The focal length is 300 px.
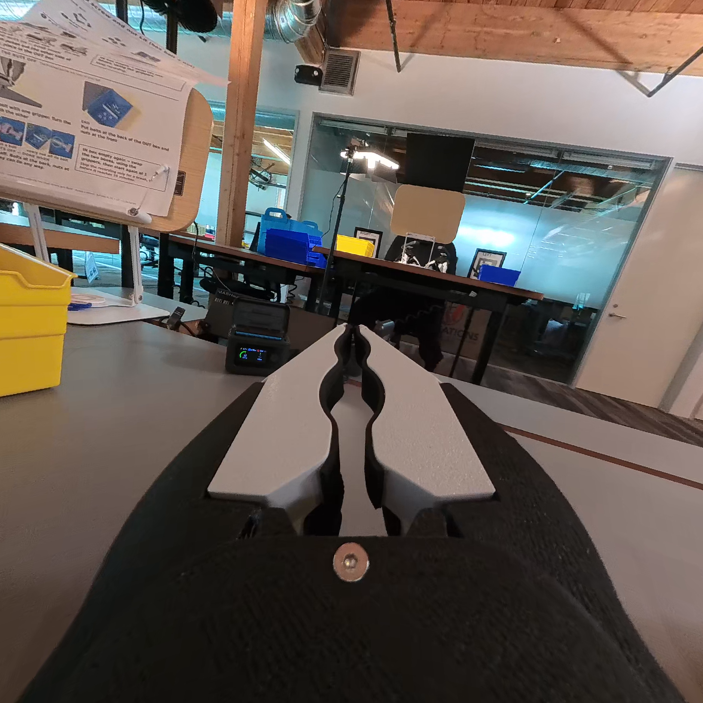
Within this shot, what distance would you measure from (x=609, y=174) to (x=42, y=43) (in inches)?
169.38

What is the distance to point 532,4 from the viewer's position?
2789 mm

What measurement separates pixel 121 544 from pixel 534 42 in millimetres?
4465

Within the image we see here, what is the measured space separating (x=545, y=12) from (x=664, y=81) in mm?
1238

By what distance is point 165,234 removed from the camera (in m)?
1.80

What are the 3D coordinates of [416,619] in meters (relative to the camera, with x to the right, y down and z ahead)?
(0.010, 0.039, 0.044)

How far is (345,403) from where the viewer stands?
371 millimetres

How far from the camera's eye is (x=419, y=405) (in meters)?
0.09

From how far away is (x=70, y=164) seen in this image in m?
0.46

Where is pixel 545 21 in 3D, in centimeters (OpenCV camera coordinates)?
(181.3, -307.6, 280.3)

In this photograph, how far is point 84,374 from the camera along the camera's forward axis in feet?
1.01

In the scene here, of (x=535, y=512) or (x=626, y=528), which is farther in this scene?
(x=626, y=528)

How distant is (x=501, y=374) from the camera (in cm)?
342.4

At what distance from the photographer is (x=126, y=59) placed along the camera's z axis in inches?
18.69

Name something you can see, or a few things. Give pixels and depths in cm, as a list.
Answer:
- wooden stand (195,159): 48.7 cm
- yellow bin (26,324): 23.5 cm
- grey table (111,421): 24.7 cm
- lit screen (252,355): 37.7 cm

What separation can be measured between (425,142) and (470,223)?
2.48 meters

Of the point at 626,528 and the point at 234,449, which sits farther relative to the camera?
the point at 626,528
